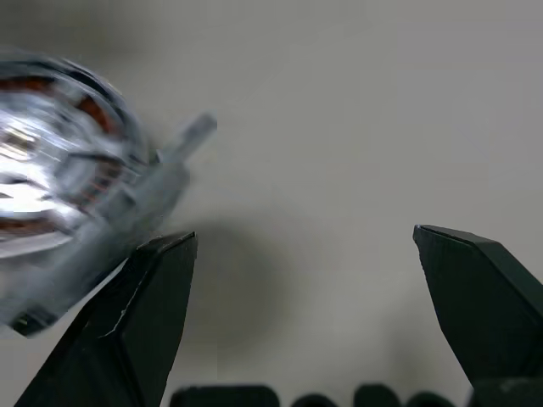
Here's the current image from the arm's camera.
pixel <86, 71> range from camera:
15.4 cm
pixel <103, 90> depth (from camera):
15.6 cm
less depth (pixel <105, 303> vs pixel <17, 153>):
Pixel <105, 303>
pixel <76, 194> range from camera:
14.3 cm
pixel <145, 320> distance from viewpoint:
6.5 cm
